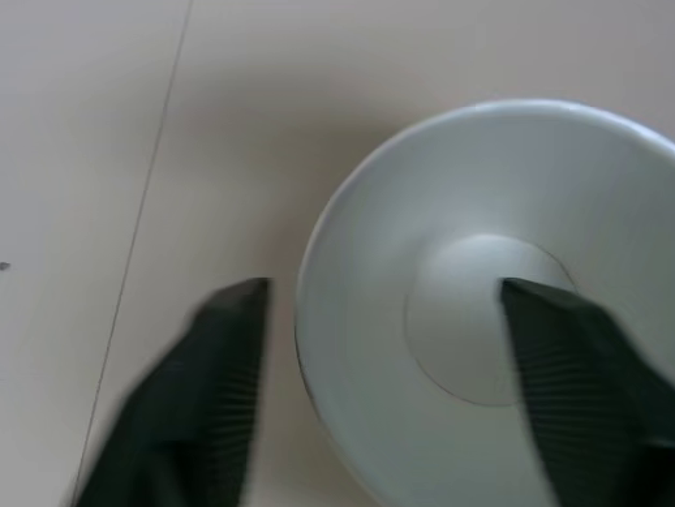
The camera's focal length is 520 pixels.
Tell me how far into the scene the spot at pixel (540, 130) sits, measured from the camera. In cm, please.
9.8 cm, roughly.
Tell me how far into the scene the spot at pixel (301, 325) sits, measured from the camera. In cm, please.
9.7 cm, roughly.
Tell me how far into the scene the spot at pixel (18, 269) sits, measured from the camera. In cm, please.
21.3 cm, roughly.
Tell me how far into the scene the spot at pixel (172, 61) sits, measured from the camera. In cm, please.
22.0 cm, roughly.
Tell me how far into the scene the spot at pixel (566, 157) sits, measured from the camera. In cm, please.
10.3 cm, roughly.
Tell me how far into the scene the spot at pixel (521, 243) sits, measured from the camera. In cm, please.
15.1 cm, roughly.
